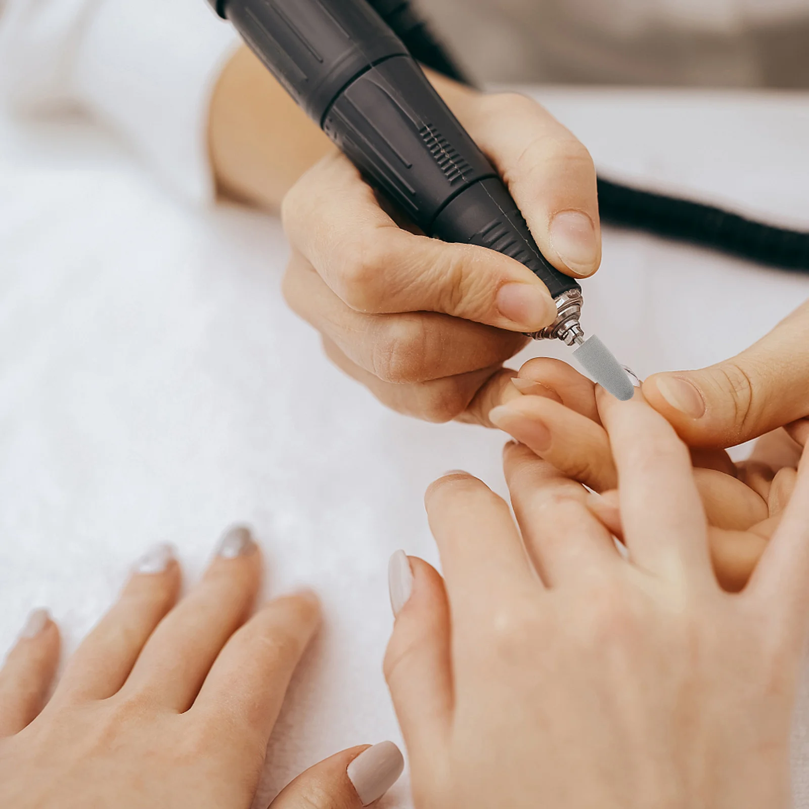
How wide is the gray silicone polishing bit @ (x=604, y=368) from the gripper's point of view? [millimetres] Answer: 6
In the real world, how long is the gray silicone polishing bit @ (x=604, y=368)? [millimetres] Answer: 15
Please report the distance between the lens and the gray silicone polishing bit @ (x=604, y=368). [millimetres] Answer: 234
